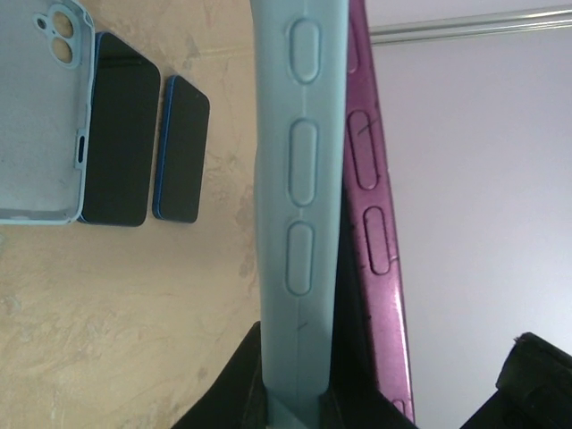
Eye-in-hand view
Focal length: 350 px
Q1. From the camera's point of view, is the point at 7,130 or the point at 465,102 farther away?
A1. The point at 465,102.

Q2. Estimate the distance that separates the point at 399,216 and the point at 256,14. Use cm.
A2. 75.2 centimeters.

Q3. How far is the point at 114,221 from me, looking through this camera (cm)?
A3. 27.8 centimeters.

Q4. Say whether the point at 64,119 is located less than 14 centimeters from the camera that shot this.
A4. No.

